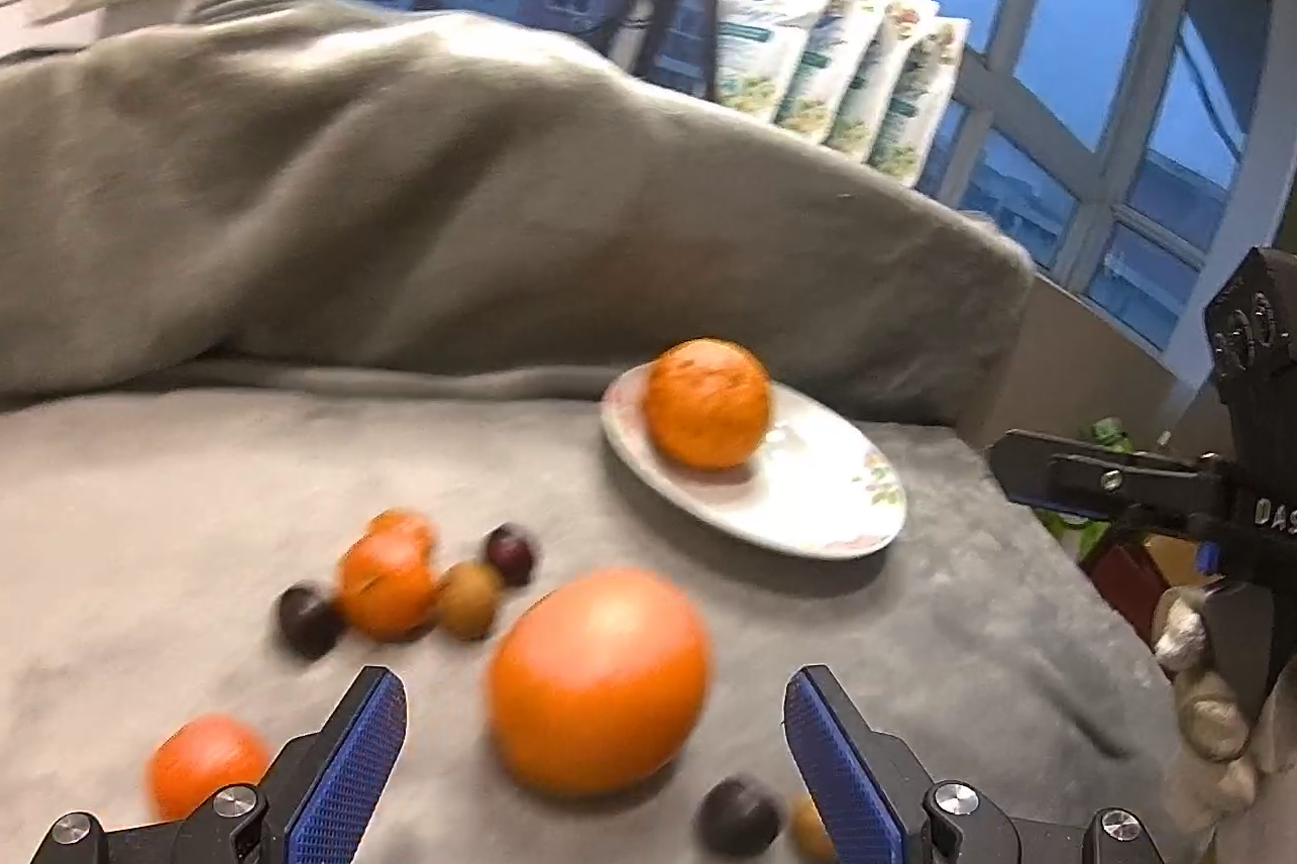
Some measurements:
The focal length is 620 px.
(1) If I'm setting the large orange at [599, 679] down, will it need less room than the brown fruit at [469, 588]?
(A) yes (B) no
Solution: B
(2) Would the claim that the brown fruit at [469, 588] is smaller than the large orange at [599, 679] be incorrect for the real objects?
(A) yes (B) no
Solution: B
